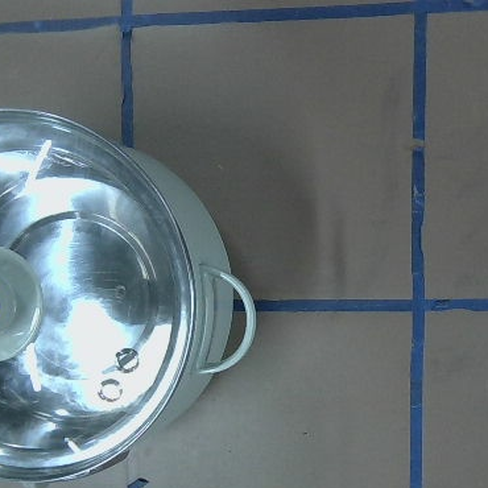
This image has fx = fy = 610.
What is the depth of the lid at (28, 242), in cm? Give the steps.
Physical size ≈ 24.2 cm
Edge pixels: (28, 111), (28, 479)
Apparent size = 479 - 111 = 368 px
Distance from the camera = focal length × physical size / apparent size = 610 × 24.2 / 368 = 40.1 cm
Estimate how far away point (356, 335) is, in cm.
51.4
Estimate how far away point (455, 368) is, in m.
0.51
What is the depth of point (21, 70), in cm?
52.3
